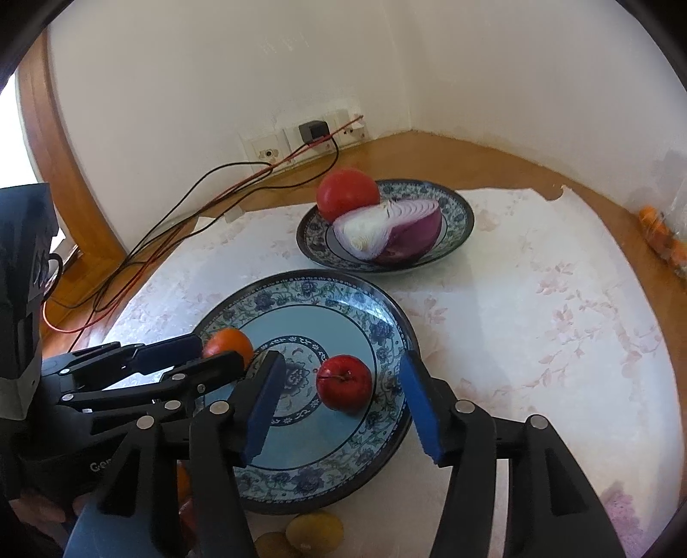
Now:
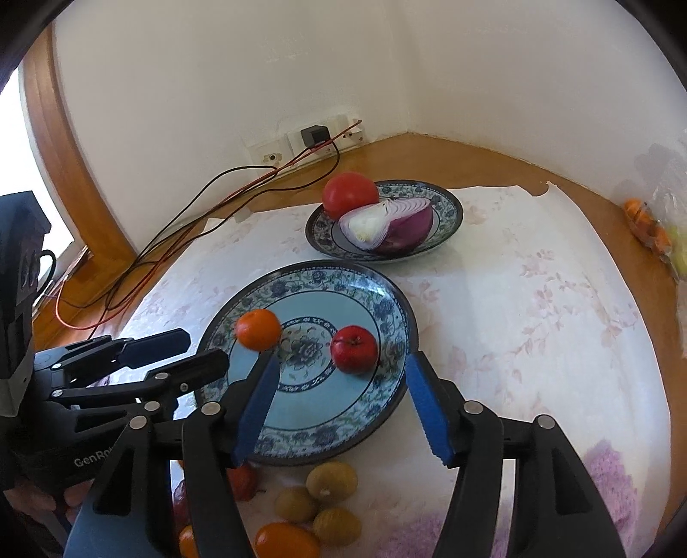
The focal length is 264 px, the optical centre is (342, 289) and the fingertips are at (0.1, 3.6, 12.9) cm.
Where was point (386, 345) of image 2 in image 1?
[383, 376]
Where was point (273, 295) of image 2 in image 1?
[257, 308]
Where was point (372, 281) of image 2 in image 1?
[368, 296]
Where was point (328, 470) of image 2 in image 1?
[310, 522]
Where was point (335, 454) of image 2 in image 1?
[319, 506]
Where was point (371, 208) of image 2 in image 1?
[371, 210]
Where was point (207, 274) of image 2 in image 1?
[192, 279]
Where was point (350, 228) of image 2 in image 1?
[345, 233]
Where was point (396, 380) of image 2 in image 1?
[393, 421]
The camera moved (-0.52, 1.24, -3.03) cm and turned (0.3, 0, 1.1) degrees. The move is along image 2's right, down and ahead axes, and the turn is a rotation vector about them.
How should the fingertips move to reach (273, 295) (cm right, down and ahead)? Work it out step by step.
Match in image 1: (257, 308)
Lens distortion: small
With the camera's turn undone = (257, 308) rotated by (-0.3, 0, -1.1) degrees = (257, 311)
Disparity in x = 257 − 273 = -16 px
Pixels from centre = 257 − 342 = -85 px
Depth = (focal length × move right − pixels from centre × move ahead) ÷ disparity = (264 × (-0.52) − (-85) × (-3.03)) ÷ (-16) = (-137.28 − 257.55) ÷ (-16) = -394.83 ÷ (-16) = 24.7 cm
Right of the camera = (x − centre x) × depth ÷ focal length = (273 − 342) × 24.7 ÷ 264 = -6.5 cm
Down from the camera = (y − centre y) × depth ÷ focal length = (295 − 289) × 24.7 ÷ 264 = 0.6 cm
From the fingertips = (right, down, depth) − fingertips = (-6.5, 0.6, 24.7) − (0.1, 3.6, 12.9) = (-6.6, -3.0, 11.8) cm
Between the fingers? no
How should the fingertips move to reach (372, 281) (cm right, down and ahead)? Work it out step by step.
Match in image 1: (368, 296)
Lens distortion: small
With the camera's turn undone = (368, 296) rotated by (-0.3, 0, -1.1) degrees = (368, 297)
Disparity in y = 297 − 281 = 16 px
Pixels from centre = 297 − 289 = 8 px
Depth = (focal length × move down − pixels from centre × move ahead) ÷ disparity = (264 × 1.24 − 8 × (-3.03)) ÷ 16 = (327.36 − (-24.24)) ÷ 16 = 351.6 ÷ 16 = 22.0 cm
Right of the camera = (x − centre x) × depth ÷ focal length = (372 − 342) × 22.0 ÷ 264 = 2.5 cm
Down from the camera = (y − centre y) × depth ÷ focal length = (281 − 289) × 22.0 ÷ 264 = -0.7 cm
From the fingertips = (right, down, depth) − fingertips = (2.5, -0.7, 22.0) − (0.1, 3.6, 12.9) = (2.4, -4.3, 9.1) cm
Between the fingers? no
